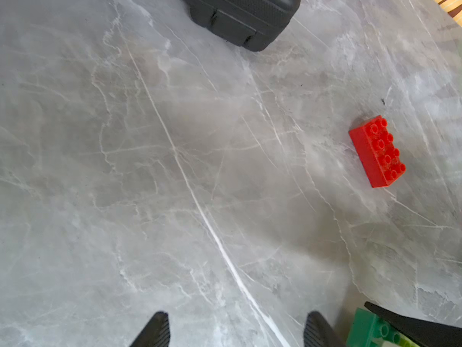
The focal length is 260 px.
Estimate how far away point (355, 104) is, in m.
0.284
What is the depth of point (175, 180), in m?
0.195
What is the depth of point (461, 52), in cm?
38.9
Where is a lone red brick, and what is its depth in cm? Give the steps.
Location: (378, 151)
Endpoints: (365, 123), (392, 184)
Size in pixels = sqrt((392 - 365)^2 + (184 - 123)^2) = 67 px
Physical size ≈ 6.5 cm
Depth = focal length * physical size / size in pixels = 260 * 6.5 / 67 = 25.2 cm
